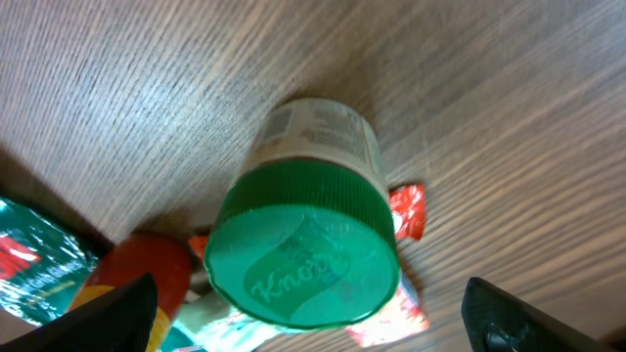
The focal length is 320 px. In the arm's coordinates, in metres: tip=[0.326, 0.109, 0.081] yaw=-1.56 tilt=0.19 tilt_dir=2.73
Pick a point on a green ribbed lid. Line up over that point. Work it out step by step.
Green ribbed lid: at (300, 258)
Going straight down, the gripper lands at: (311, 268)
Error right in the picture ≈ -0.004 m
Error up in the picture ≈ 0.004 m
Picture right, in the arm's axes = (cos(yaw), sin(yaw)) = (cos(-1.56), sin(-1.56)) = (0.011, -1.000)
Picture up, in the arm's axes = (-sin(yaw), cos(yaw)) = (1.000, 0.011)
Move = error right · picture right + error up · picture up = -0.004 · (0.011, -1.000) + 0.004 · (1.000, 0.011) = (0.004, 0.004) m
New position = tip + move = (0.326, 0.109) + (0.004, 0.004) = (0.330, 0.113) m
Length of the move = √(0.004² + 0.004²) = 0.006 m
Lined up to begin with (within 0.02 m)? 0.006 < 0.02, so yes
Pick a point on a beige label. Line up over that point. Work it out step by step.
Beige label: at (314, 128)
Going straight down, the gripper lands at: (311, 268)
Error right in the picture ≈ -0.003 m
Error up in the picture ≈ 0.029 m
Picture right, in the arm's axes = (cos(yaw), sin(yaw)) = (cos(-1.56), sin(-1.56)) = (0.011, -1.000)
Picture up, in the arm's axes = (-sin(yaw), cos(yaw)) = (1.000, 0.011)
Move = error right · picture right + error up · picture up = -0.003 · (0.011, -1.000) + 0.029 · (1.000, 0.011) = (0.029, 0.003) m
New position = tip + move = (0.326, 0.109) + (0.029, 0.003) = (0.355, 0.112) m
Length of the move = √(0.029² + 0.003²) = 0.029 m
Lined up to begin with (within 0.02 m)? 0.029 ≥ 0.02, so no
